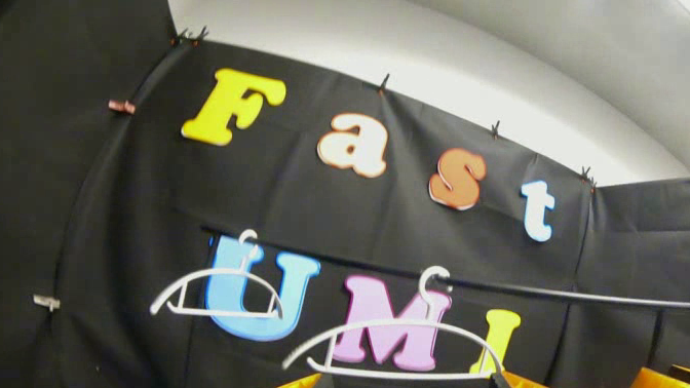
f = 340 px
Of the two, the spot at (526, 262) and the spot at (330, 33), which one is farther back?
The spot at (330, 33)
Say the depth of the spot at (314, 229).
About 98.3 cm
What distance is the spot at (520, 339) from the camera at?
About 94.5 cm
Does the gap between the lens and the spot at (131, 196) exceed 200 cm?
No
